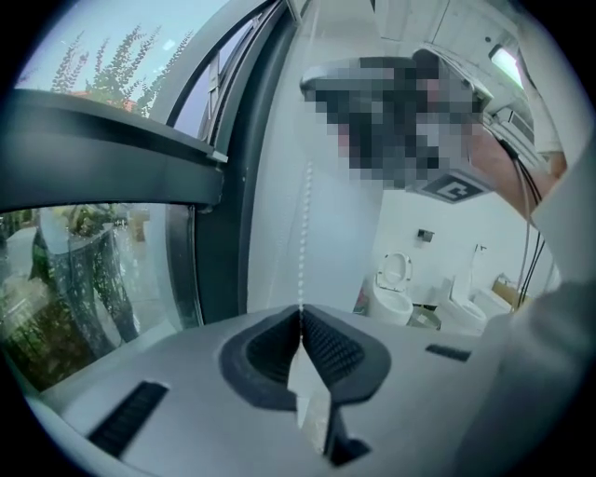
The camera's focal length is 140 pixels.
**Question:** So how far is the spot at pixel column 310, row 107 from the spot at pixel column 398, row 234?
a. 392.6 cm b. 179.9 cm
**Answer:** b. 179.9 cm

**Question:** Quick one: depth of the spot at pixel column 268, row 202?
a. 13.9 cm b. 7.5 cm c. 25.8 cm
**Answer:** c. 25.8 cm

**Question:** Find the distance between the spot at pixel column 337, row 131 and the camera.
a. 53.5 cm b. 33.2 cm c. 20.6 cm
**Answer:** c. 20.6 cm

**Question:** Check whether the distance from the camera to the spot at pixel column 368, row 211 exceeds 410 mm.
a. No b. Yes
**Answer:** a. No

